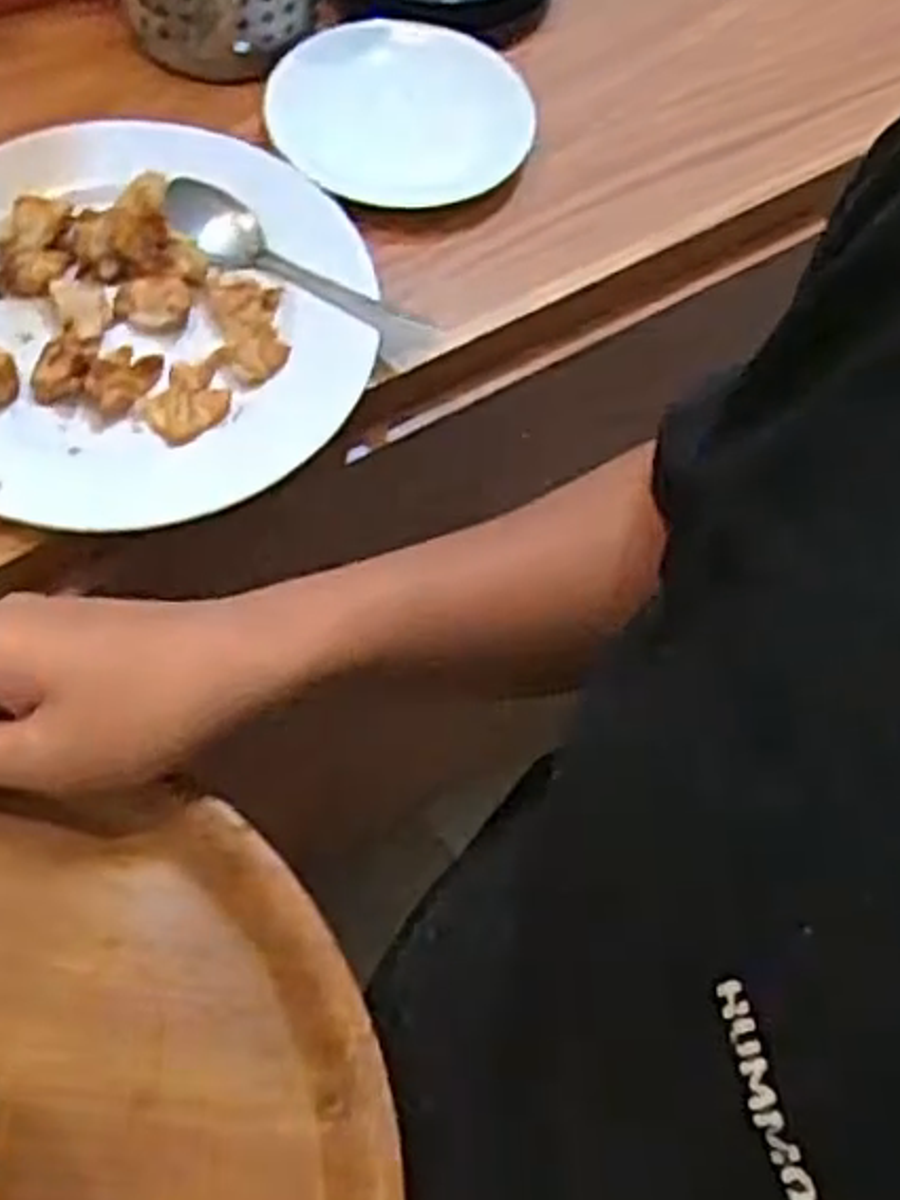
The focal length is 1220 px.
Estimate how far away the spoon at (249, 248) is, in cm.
62.1
